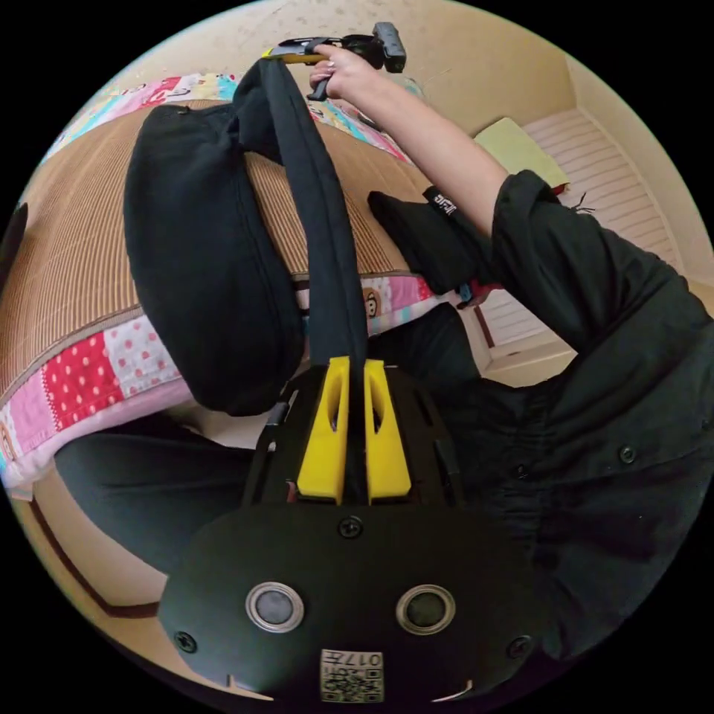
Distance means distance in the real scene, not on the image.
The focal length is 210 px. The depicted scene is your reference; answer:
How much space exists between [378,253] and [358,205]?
19.0cm

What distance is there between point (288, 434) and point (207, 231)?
0.298 meters

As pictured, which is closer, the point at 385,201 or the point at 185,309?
the point at 185,309

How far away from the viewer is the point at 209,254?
0.204 meters

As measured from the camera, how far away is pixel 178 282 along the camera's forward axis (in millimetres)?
180

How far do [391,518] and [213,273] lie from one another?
0.294 m

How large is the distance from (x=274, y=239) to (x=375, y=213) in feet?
1.266

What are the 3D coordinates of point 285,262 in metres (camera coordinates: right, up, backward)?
(-0.117, 0.164, -0.298)

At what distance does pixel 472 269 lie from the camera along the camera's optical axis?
617mm

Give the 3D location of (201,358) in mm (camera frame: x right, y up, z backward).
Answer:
(-198, 9, -220)

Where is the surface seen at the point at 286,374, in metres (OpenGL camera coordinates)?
(-0.125, -0.014, -0.346)

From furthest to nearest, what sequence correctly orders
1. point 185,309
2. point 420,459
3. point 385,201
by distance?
1. point 385,201
2. point 185,309
3. point 420,459

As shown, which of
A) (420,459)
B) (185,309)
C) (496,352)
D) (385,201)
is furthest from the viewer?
(496,352)

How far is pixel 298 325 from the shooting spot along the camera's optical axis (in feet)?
0.979

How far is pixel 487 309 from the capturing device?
267.0 centimetres

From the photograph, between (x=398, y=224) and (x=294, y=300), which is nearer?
(x=294, y=300)

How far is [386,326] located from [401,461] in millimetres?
475

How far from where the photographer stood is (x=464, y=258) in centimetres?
60.1

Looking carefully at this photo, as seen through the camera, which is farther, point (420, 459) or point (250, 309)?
point (250, 309)

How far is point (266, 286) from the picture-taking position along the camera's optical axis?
25.6 centimetres

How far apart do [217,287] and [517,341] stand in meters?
3.431

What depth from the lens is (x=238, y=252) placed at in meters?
0.227

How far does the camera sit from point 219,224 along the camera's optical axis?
0.211 m
